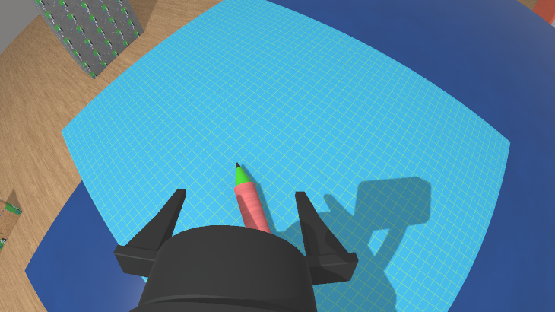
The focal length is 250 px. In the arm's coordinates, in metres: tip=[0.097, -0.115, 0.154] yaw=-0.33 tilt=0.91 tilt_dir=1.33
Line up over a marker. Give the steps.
Marker: pixel (249, 202)
Spot straight below the gripper: (252, 212)
Gap right in the picture ≈ -0.002 m
Gap up in the picture ≈ 0.009 m
Picture right, in the arm's axes = (cos(yaw), sin(yaw)) = (cos(-0.33), sin(-0.33)) = (0.946, -0.324)
Picture up, in the arm's axes = (-sin(yaw), cos(yaw)) = (0.324, 0.946)
Move = gap right * picture right + gap up * picture up = -0.002 * (0.946, -0.324) + 0.009 * (0.324, 0.946) = (0.001, 0.009) m
Target = tip + move = (0.097, -0.115) + (0.001, 0.009) = (0.098, -0.106) m
Distance to move = sqrt(0.001^2 + 0.009^2) = 0.009 m
Lined up before moving (within 0.02 m)? 0.009 < 0.02, so yes
